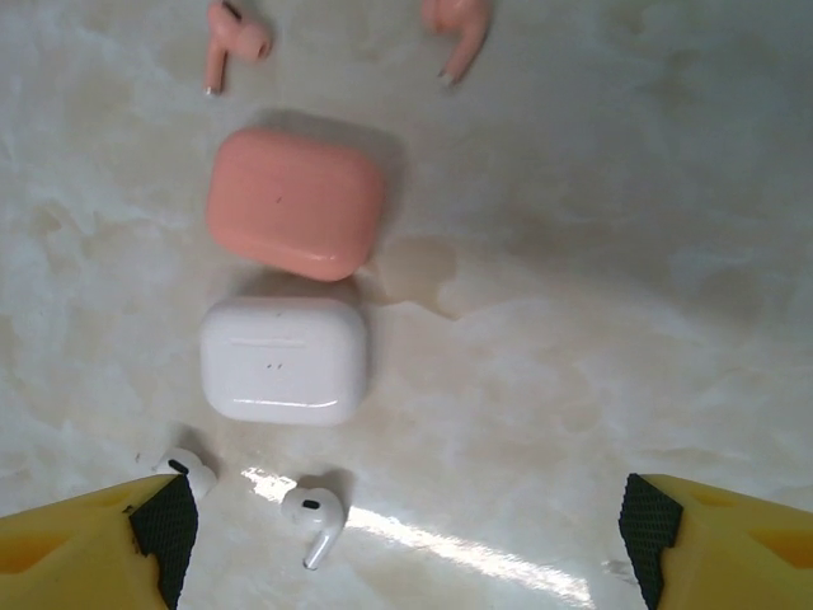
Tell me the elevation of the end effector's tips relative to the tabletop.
The tips are 8.6cm up.
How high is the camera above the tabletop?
The camera is at 17.6cm.
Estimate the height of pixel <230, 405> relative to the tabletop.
It's 1.7cm up.
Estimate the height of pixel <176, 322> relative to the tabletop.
Its height is 0.0cm.
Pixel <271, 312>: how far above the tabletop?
Its height is 1.7cm.
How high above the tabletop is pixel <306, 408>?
Its height is 1.6cm.
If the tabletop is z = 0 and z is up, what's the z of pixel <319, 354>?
It's 1.7cm up.
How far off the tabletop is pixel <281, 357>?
Its height is 1.8cm.
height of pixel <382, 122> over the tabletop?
It's 0.0cm up.
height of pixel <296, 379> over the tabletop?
It's 1.8cm up.
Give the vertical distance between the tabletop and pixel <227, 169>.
Its height is 2.0cm.
